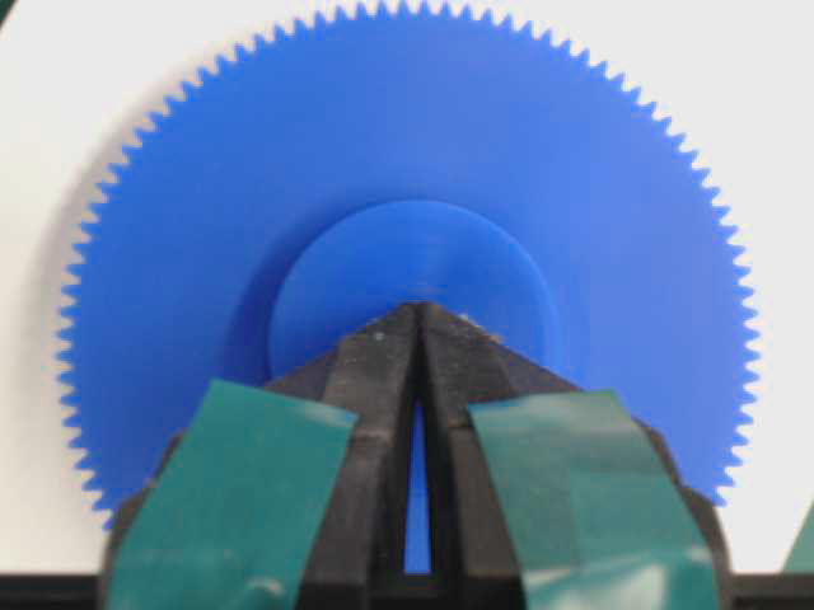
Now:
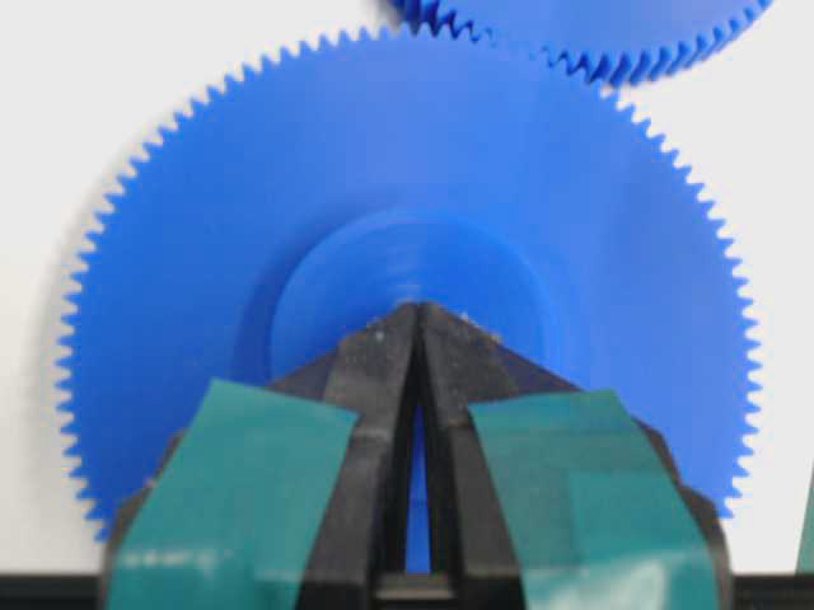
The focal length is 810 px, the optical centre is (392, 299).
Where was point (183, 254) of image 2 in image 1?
out of view
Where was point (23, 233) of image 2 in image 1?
out of view
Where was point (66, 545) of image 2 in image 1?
out of view
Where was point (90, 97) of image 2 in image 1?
out of view
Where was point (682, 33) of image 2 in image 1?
out of view
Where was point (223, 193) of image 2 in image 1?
out of view
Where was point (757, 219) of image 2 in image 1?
out of view
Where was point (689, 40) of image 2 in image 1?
out of view
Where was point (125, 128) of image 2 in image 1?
out of view
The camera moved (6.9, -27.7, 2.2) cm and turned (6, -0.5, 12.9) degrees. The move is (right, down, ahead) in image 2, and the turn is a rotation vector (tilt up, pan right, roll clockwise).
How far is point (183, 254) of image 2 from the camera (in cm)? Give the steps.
In image 1: out of view, so can't triangulate
Depth by eye ≈ 15.4 cm
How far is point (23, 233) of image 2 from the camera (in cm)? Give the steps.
In image 1: out of view, so can't triangulate
Depth by eye ≈ 15.6 cm
